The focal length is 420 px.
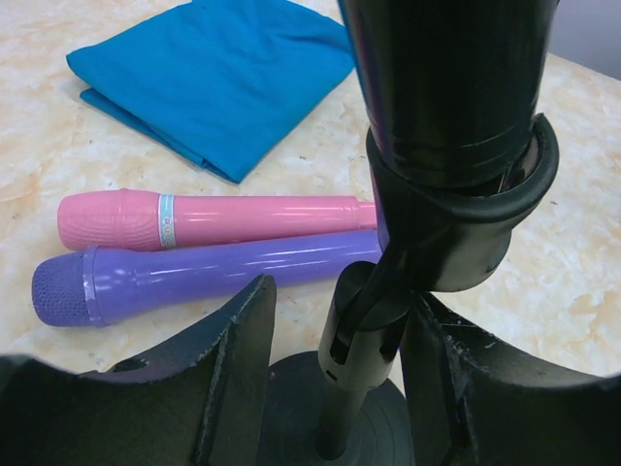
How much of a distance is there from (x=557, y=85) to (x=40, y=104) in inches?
22.13

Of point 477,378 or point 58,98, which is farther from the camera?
point 58,98

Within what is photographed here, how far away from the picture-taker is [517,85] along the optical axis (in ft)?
0.22

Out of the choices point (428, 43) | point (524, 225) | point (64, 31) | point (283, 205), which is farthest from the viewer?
point (64, 31)

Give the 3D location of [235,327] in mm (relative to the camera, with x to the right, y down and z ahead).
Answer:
(-17, 22, 98)

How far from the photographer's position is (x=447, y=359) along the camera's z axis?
80 millimetres

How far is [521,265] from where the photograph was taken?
330 millimetres

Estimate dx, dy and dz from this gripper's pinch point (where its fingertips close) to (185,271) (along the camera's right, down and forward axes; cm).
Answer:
(-8.5, 0.4, 11.2)

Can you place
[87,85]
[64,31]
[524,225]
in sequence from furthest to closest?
[64,31] > [87,85] > [524,225]

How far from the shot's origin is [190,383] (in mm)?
65

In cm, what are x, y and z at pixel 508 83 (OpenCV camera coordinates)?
(3.2, -2.4, 6.6)

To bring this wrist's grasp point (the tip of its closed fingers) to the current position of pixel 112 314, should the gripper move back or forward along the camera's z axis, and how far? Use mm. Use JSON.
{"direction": "forward", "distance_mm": 99}

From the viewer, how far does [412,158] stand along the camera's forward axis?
0.08 m

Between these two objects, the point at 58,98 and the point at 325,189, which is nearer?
the point at 325,189

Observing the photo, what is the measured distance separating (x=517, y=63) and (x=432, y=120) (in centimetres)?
1.6

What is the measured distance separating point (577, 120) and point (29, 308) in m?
0.54

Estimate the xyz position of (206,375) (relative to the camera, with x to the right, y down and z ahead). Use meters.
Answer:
(-0.018, 0.024, 0.072)

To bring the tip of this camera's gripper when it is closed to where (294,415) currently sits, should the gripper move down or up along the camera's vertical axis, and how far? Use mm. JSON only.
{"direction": "down", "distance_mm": 84}

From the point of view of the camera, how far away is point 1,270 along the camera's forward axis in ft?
0.95

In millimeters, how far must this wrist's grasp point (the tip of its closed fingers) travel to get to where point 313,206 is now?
163

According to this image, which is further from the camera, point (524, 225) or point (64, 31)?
point (64, 31)

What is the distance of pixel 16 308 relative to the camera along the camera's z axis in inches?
10.83

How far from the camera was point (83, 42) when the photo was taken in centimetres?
45.1

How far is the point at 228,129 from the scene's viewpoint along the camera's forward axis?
14.51 inches

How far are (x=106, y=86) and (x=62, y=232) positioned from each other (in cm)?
16.5

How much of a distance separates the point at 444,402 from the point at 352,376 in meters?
0.07

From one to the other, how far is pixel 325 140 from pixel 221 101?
0.331ft
